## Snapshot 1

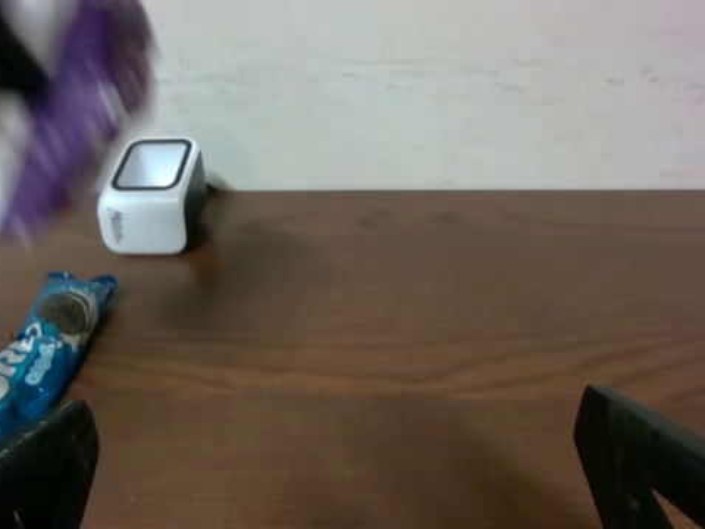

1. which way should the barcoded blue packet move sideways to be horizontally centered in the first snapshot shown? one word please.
Right
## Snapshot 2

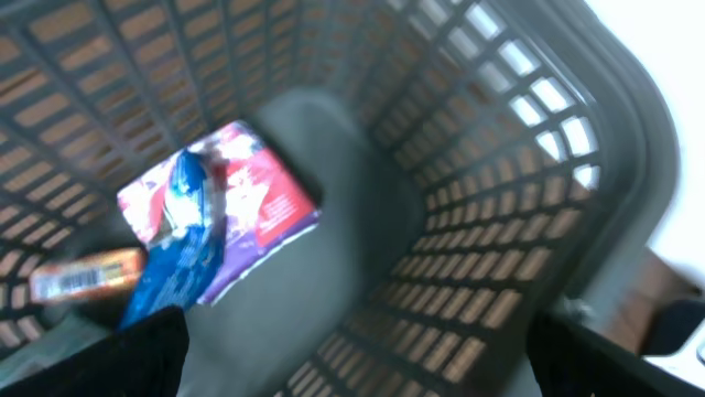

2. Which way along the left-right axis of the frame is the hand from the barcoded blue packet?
Right
